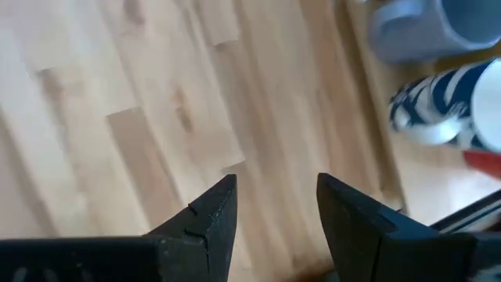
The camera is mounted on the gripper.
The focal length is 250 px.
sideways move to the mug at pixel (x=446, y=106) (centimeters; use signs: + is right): 16.2
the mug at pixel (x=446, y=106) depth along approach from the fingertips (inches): 5.0
